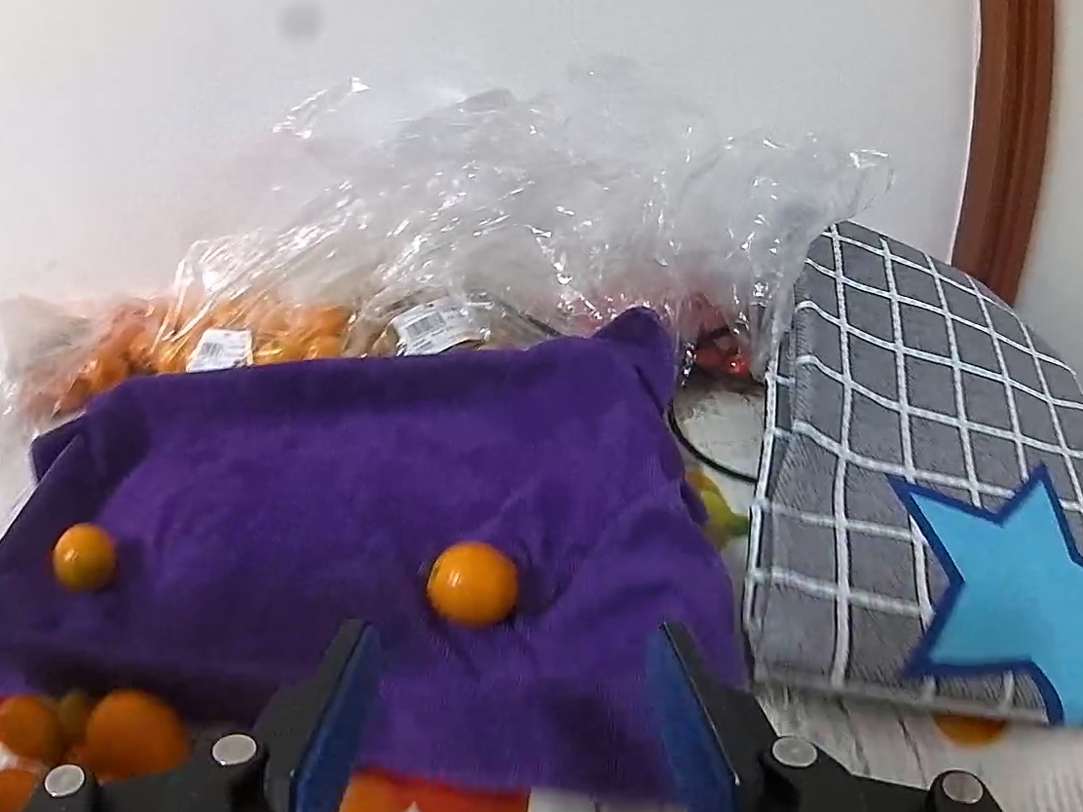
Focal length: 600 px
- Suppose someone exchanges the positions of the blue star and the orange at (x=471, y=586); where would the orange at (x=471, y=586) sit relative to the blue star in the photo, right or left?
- Right
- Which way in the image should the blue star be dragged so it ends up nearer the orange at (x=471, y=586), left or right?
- Left
